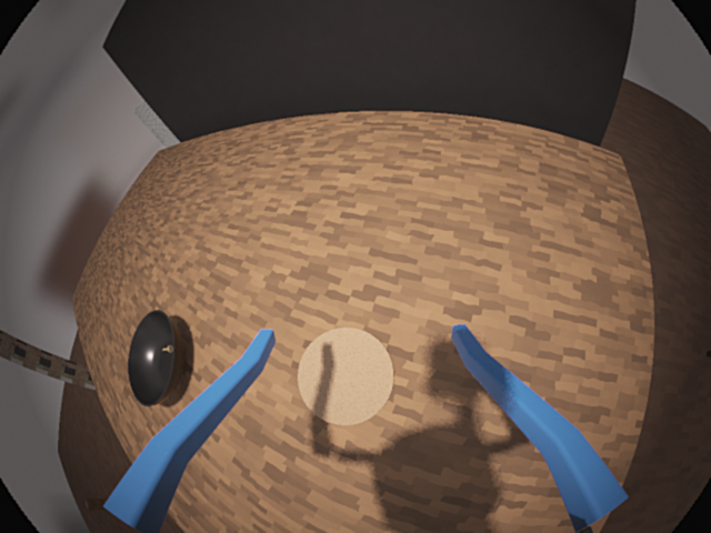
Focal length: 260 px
[request] Estimate the left/right move needed to align the gripper with the bowl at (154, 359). Round it. Write numbers in words.
[reply] Thirty-one centimetres to the left
[request] what's the in-plane offset to the coaster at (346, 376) from the tool tip's line
Round it. Write numbers in words.
[reply] One centimetre to the left, then eight centimetres down
[request] What is the distance that the fingertips are from the point at (401, 262)? Round it. Write numbers in words.
[reply] Thirteen centimetres
[request] side-to-side offset of the point at (537, 272) from fingertips
Round it. Write numbers in words.
[reply] Seventeen centimetres to the right
[request] How far should the hand move laterally to line up with the point at (240, 172)? Round it. Write numbers in words.
[reply] Twenty-three centimetres to the left
[request] remaining TCP advance to the coaster? Round it. Write numbers in words.
[reply] Five centimetres
